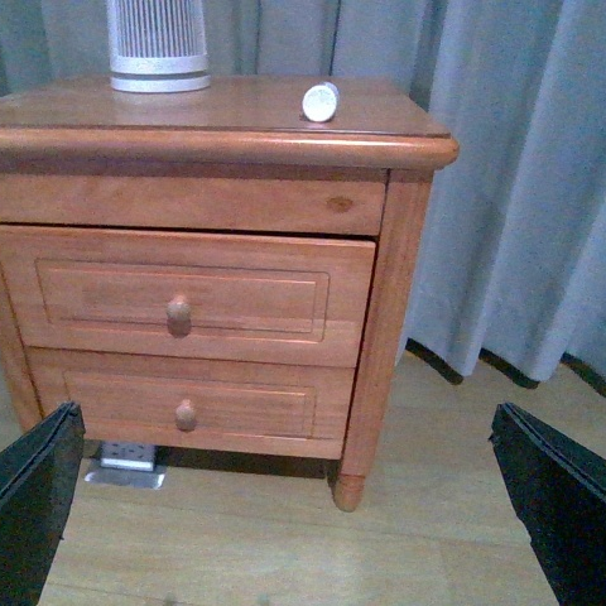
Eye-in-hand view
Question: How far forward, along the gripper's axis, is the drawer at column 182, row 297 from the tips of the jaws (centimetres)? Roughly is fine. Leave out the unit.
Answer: 37

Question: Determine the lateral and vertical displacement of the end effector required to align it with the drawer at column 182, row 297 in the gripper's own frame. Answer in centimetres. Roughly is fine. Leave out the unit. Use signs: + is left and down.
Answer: (7, 18)

